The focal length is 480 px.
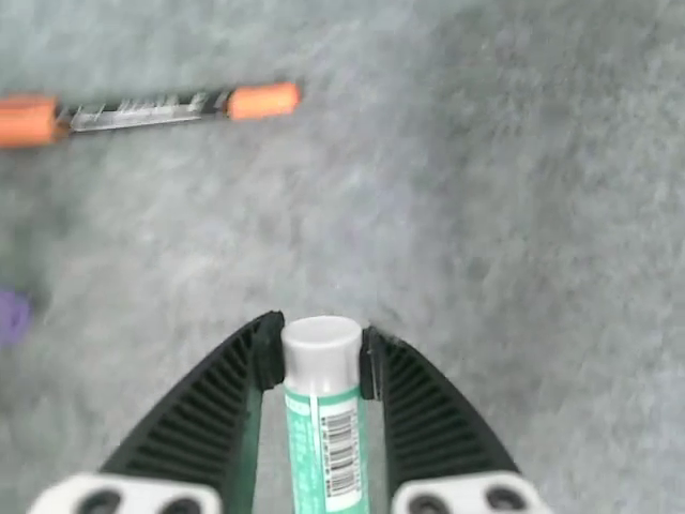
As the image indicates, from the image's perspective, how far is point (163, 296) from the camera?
0.757ft

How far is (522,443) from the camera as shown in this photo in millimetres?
249

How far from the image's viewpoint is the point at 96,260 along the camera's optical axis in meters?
0.226

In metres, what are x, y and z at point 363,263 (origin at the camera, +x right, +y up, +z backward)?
(0.005, -0.003, -0.228)

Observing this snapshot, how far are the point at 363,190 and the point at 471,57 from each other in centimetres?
7.3

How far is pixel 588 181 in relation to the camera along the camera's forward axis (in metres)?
0.221

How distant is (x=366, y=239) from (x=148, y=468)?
0.156 m

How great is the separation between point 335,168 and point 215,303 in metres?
0.086

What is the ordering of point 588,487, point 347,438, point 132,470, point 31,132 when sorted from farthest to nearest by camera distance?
point 588,487 → point 31,132 → point 347,438 → point 132,470

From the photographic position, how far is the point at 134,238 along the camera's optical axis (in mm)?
224

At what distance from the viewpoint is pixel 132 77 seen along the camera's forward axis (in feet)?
0.686

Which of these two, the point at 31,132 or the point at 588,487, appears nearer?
the point at 31,132

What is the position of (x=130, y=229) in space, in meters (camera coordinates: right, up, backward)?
(-0.103, 0.013, -0.223)

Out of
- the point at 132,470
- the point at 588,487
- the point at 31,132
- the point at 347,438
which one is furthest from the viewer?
the point at 588,487

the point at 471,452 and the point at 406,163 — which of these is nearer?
the point at 471,452

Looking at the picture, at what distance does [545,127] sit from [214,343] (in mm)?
184

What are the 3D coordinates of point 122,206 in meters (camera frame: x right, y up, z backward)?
(-0.105, 0.023, -0.221)

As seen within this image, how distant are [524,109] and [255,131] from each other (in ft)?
0.393

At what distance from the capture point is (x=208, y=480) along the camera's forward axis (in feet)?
0.267

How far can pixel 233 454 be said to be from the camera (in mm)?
88

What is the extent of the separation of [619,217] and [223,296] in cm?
18.9

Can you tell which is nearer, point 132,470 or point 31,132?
point 132,470

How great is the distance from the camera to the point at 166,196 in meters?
0.220
